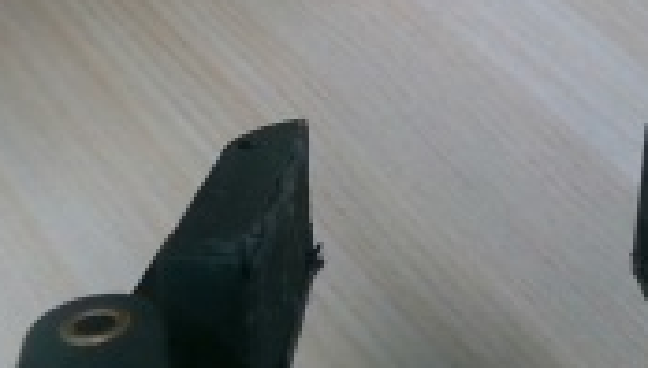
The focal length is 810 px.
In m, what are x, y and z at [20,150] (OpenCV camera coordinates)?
(-0.056, -0.007, 0.156)

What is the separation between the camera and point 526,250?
0.442ft

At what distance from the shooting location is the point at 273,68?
0.515ft

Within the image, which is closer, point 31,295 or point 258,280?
point 258,280

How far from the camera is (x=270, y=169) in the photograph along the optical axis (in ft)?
0.284

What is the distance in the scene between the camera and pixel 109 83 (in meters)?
0.160

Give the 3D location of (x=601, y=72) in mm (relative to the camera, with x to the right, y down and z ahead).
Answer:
(53, -21, 148)

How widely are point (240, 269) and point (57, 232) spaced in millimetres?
87

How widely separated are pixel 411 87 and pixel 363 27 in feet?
0.056

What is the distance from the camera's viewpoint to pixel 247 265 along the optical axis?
7.0cm

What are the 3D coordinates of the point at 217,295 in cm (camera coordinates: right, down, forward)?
(-0.9, 0.9, 7.1)

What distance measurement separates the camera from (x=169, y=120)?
155 millimetres

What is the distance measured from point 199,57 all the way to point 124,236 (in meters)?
0.038

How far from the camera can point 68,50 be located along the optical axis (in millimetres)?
165

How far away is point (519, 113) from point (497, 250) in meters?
0.027

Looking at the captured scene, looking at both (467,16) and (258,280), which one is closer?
(258,280)

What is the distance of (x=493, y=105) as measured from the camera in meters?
0.148

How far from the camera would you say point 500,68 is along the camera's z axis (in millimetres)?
151

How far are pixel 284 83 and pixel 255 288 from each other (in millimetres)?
89

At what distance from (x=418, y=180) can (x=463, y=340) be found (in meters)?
0.029

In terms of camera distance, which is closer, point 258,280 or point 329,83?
point 258,280
